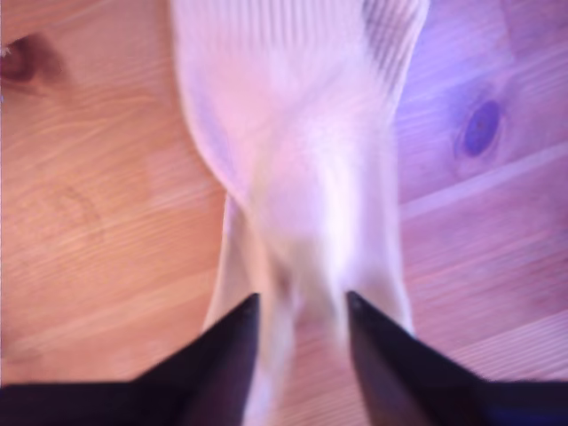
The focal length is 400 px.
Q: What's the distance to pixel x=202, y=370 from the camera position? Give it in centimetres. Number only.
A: 8.4
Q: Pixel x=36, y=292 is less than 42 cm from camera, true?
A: yes
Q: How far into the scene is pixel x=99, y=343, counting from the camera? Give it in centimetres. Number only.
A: 22.8
